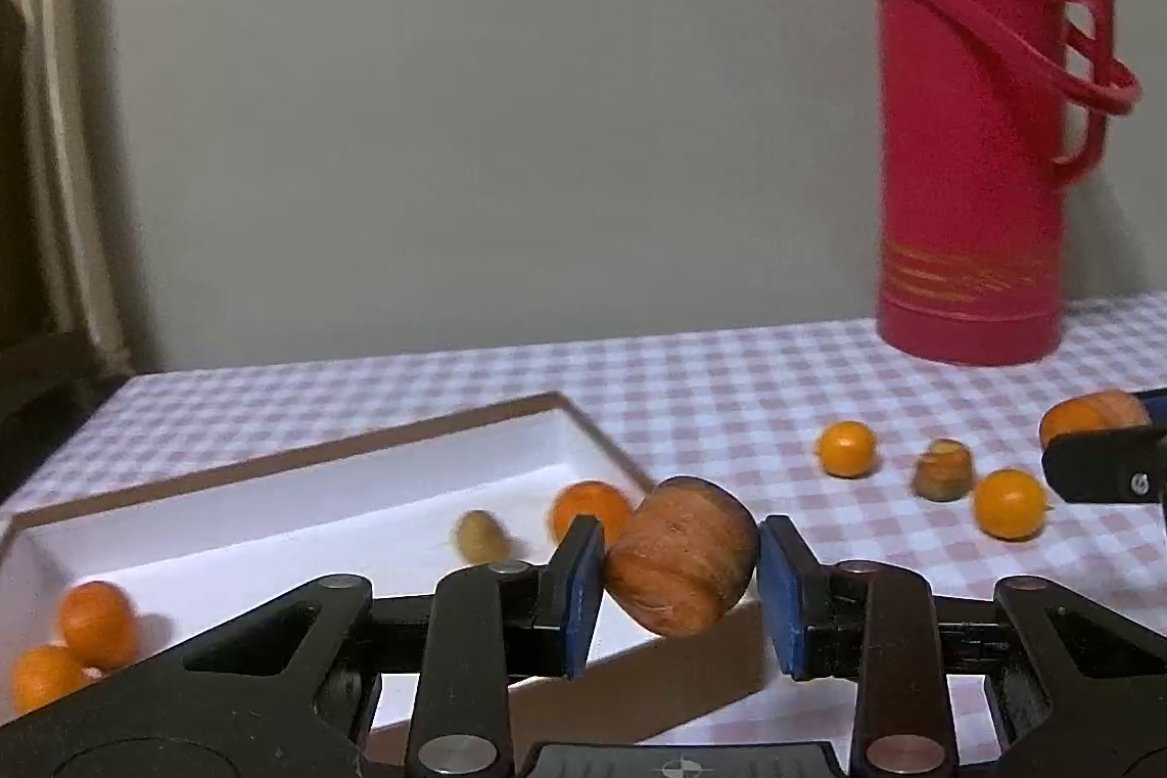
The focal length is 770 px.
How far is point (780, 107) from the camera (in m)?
0.611
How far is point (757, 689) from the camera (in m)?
0.262
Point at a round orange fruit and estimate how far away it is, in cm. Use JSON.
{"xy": [582, 494], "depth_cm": 33.6}
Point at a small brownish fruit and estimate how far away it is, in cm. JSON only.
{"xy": [680, 568], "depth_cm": 13.5}
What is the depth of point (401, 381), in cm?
56.4
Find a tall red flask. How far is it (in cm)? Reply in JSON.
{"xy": [975, 0], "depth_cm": 44.1}
